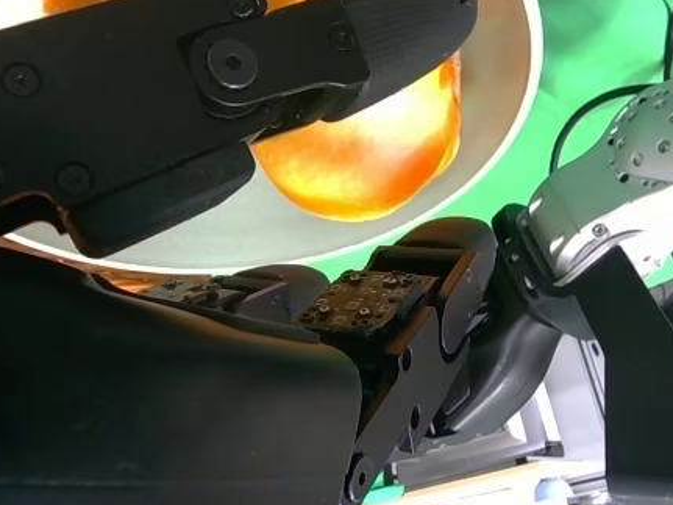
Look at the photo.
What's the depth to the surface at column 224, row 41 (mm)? approximately 78 mm
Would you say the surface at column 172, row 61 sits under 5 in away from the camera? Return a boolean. true
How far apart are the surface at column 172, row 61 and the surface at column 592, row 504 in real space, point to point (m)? approximately 2.60 m
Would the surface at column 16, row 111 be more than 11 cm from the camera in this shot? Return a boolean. false
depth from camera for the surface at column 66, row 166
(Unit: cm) approximately 7 cm
